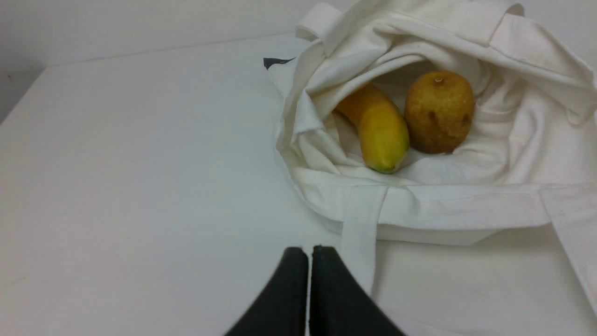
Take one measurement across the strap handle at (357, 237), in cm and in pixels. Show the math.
Physical span ≈ 2.3 cm
Opposite edges: (341, 235), (376, 240)
Span in the image = √((376 - 341)² + (240 - 235)²) = 35 px
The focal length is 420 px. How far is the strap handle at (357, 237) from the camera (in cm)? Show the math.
Depth = focal length · physical span / span in the image = 420 · 2.3 / 35 = 27.6 cm
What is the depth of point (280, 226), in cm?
33.7
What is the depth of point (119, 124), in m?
0.49
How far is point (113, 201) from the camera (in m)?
0.39
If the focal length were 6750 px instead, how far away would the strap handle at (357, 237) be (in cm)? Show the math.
Depth = focal length · physical span / span in the image = 6750 · 2.3 / 35 = 443.6 cm
